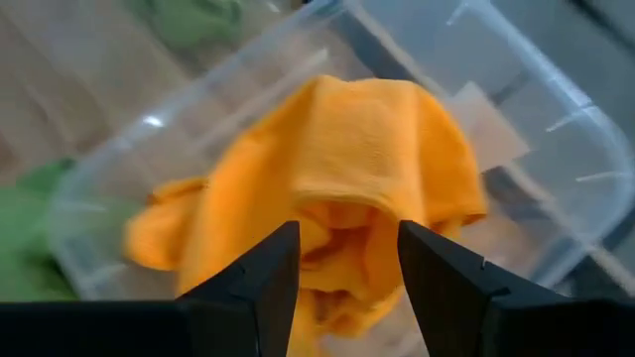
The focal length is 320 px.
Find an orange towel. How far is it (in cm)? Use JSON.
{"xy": [337, 158], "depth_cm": 16.2}
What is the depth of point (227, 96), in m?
0.325
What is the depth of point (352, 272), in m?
0.199
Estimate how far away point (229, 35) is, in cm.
32.5
